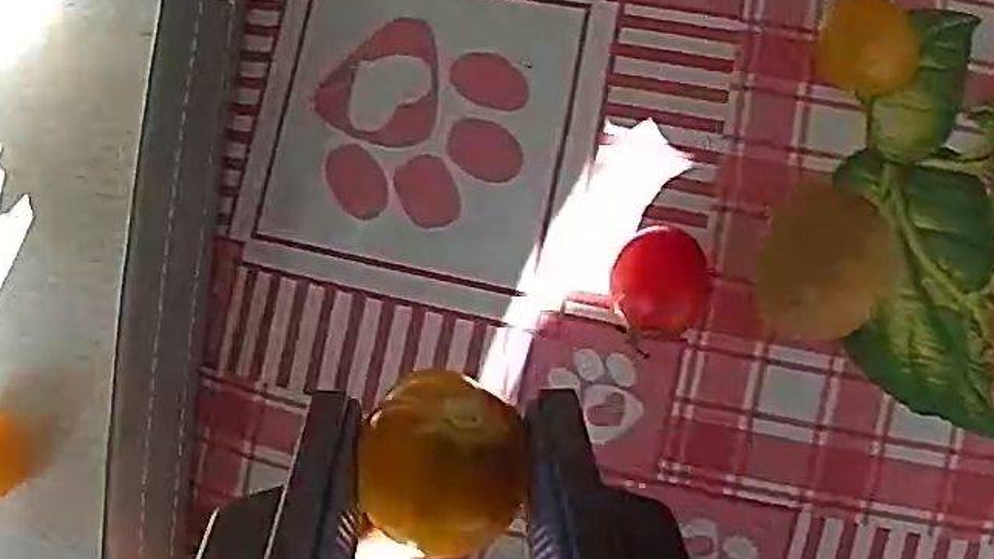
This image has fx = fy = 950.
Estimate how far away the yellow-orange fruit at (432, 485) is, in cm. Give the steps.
Real span: about 2.2 cm
Endpoints: (400, 543), (486, 391)
Span in the image = sqrt((486 - 400)^2 + (543 - 391)^2) = 175 px
Distance = focal length * real span / span in the image = 950 * 2.2 / 175 = 11.9 cm
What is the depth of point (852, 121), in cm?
17.4
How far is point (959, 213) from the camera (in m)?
0.165
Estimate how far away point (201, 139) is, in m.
0.196
